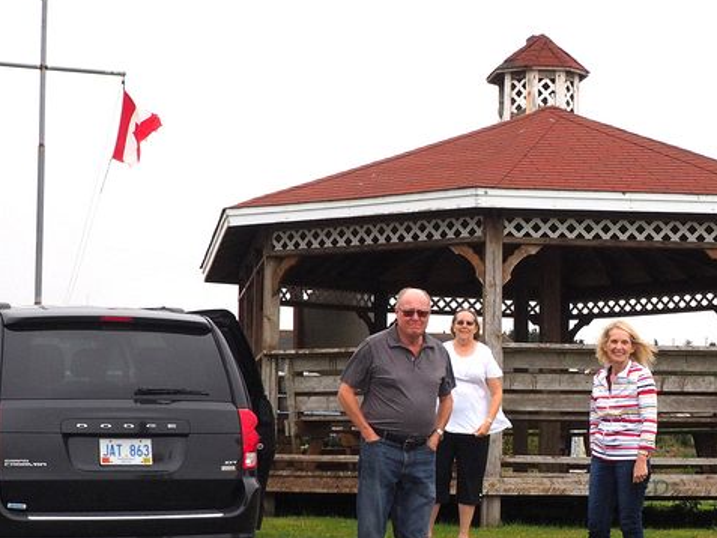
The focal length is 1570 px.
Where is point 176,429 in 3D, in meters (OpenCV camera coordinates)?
(-1.03, 0.91, 8.88)

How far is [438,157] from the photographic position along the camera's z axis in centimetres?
1798

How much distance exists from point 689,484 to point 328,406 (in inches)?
147

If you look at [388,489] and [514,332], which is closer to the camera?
[388,489]

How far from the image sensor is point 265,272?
665 inches

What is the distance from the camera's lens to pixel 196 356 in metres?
9.23

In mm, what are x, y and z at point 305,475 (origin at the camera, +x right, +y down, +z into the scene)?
(-537, 2111, 15981)

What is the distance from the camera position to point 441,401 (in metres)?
8.53

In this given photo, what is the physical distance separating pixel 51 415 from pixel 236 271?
1304 centimetres

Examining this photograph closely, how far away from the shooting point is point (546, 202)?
15.1m

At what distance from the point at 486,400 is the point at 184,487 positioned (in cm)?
354

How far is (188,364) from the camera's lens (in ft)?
30.1

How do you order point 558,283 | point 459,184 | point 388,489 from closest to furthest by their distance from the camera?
1. point 388,489
2. point 459,184
3. point 558,283

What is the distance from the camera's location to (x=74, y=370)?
890 cm

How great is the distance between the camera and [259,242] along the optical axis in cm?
1740

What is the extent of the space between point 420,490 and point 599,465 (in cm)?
143

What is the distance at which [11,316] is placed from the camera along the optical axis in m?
8.94

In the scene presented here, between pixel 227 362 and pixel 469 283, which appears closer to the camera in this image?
pixel 227 362

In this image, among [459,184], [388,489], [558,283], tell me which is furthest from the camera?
[558,283]

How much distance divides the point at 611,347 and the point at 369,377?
1.66 meters

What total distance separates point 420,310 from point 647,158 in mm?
9499

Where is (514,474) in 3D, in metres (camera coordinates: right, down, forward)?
(1.56, 2.04, 15.52)

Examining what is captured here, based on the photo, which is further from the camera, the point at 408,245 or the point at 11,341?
the point at 408,245
